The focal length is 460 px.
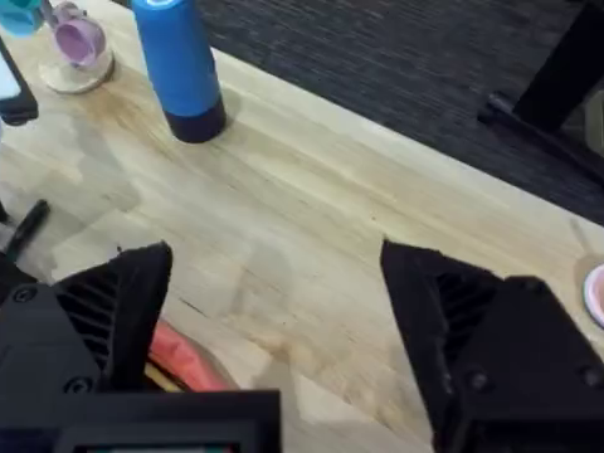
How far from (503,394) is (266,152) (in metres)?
0.49

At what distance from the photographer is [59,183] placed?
551 millimetres

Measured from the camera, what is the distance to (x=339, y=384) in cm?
47.0

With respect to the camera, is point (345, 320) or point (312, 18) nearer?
point (345, 320)

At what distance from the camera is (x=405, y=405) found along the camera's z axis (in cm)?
46.4

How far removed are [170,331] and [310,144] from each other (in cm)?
29.0

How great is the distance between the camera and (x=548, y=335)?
0.12 meters

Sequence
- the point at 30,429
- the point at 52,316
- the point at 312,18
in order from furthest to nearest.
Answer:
the point at 312,18, the point at 52,316, the point at 30,429

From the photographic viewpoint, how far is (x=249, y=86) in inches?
24.21

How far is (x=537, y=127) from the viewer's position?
152.4 centimetres

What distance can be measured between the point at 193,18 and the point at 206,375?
33.1 centimetres

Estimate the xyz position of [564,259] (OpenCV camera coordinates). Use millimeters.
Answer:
(289, 37, 529)

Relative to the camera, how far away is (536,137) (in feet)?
5.05

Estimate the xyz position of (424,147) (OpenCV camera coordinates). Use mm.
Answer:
(152, -98, 582)

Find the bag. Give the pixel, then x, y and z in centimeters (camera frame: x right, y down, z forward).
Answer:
(185, 359), at (-10.3, 11.8, 40.3)

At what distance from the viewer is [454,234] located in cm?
53.7

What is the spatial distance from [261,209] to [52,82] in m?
0.34

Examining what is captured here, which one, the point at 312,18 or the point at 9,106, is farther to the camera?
the point at 312,18
